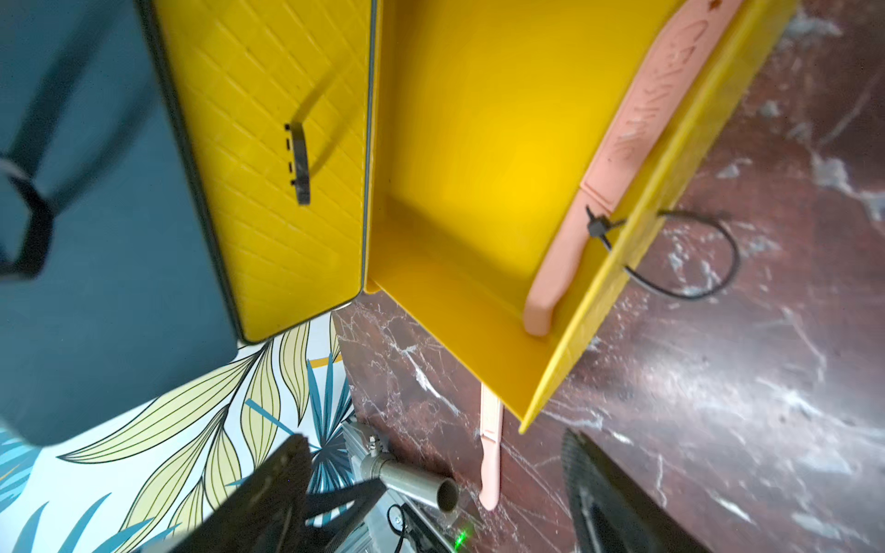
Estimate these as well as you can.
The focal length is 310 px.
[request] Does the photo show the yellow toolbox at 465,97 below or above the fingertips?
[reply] Above.
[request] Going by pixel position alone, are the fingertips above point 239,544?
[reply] Yes.
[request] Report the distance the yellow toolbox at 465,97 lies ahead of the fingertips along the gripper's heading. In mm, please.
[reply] About 150 millimetres.
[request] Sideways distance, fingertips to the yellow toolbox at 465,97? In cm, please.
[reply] Right by 1.6 centimetres.
